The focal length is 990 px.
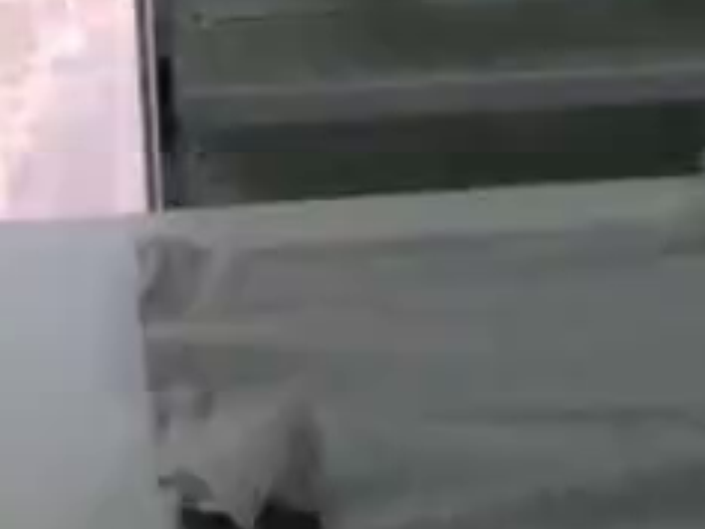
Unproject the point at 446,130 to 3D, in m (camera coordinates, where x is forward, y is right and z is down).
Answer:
(1.500, 0.129, -0.197)

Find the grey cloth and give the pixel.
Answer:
(572, 384)

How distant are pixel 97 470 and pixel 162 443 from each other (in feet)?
0.08

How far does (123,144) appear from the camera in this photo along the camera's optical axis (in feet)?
5.39

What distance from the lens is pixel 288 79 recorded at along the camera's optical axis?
1.11m

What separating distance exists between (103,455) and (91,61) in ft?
4.52

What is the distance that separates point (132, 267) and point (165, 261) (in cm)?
2.5

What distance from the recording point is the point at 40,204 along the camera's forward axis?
1.66 metres

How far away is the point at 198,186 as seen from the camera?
1455mm

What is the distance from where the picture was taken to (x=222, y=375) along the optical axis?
0.35 m

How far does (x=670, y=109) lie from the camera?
5.114ft

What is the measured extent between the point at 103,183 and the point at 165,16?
2.581ft

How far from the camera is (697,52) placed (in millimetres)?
1221

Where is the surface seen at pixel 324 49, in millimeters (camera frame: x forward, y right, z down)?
(1244, -41, -267)

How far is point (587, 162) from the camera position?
61.71 inches
